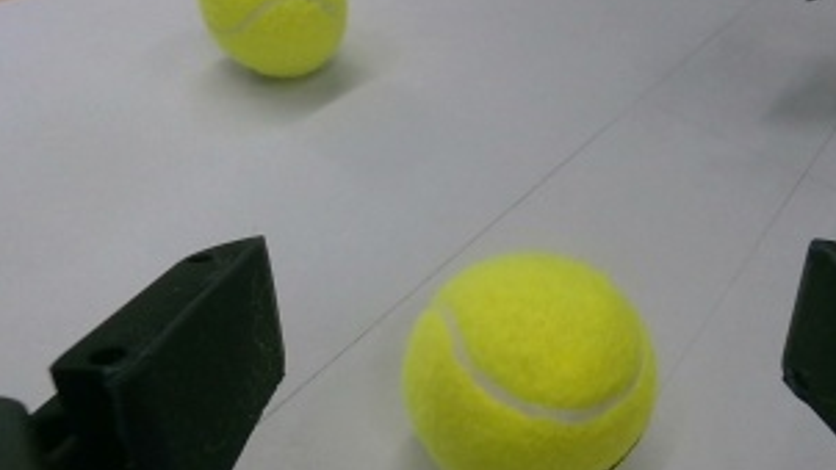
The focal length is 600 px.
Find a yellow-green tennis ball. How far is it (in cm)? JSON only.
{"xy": [278, 26], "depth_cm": 26.1}
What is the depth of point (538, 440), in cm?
13.4
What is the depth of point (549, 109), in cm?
30.7
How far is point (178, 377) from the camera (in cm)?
7.0
